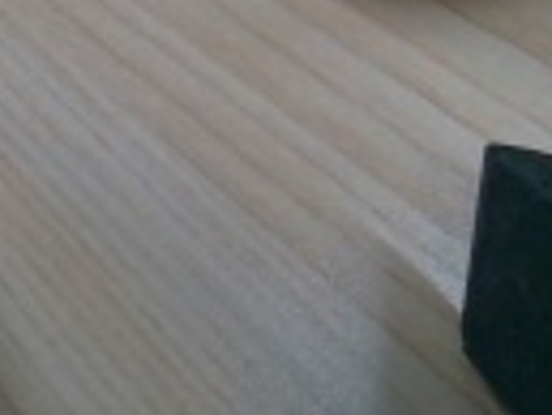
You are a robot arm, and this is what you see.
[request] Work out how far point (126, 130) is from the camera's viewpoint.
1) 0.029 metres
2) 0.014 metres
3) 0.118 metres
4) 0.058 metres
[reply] 3) 0.118 metres
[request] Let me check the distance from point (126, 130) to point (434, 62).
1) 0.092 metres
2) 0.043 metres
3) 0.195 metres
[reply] 2) 0.043 metres
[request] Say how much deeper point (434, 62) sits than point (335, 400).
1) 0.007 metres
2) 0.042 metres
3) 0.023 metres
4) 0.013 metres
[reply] 3) 0.023 metres
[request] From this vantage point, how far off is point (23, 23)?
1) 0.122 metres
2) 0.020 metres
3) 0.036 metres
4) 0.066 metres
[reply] 1) 0.122 metres
